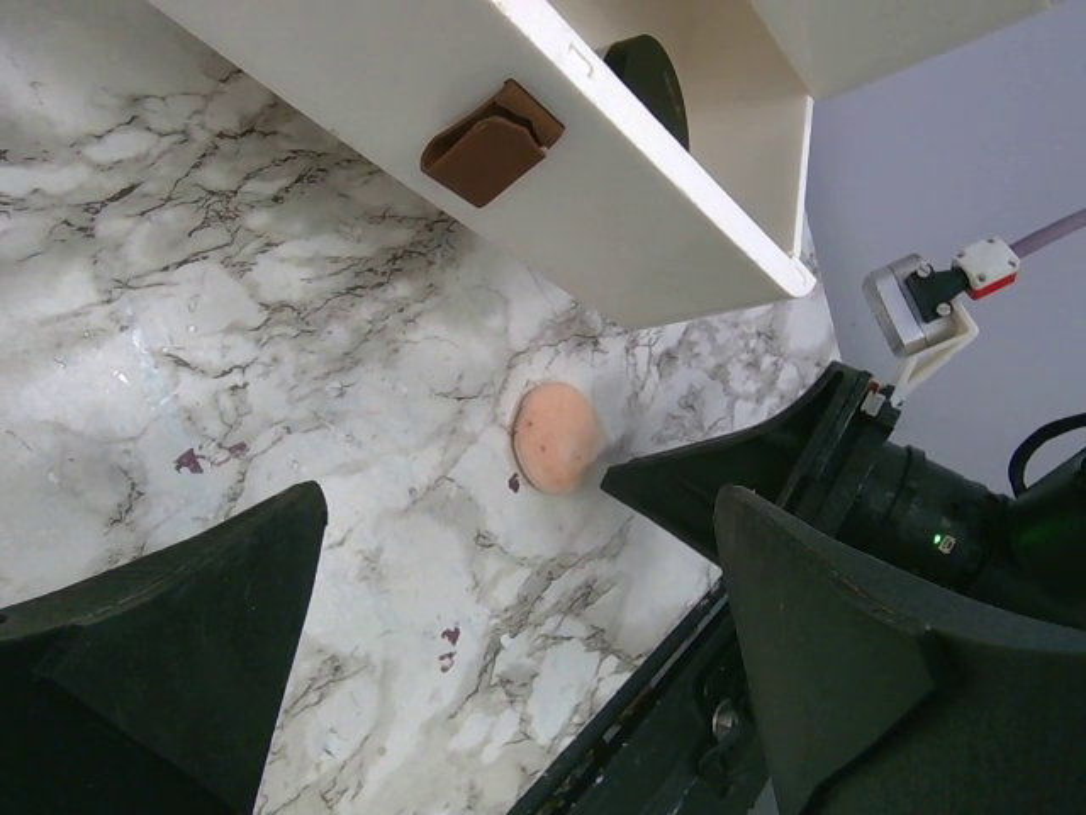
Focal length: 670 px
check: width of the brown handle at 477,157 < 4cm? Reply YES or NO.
YES
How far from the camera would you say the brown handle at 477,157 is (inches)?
7.0in from the camera.
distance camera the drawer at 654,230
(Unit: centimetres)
20.9cm, roughly.
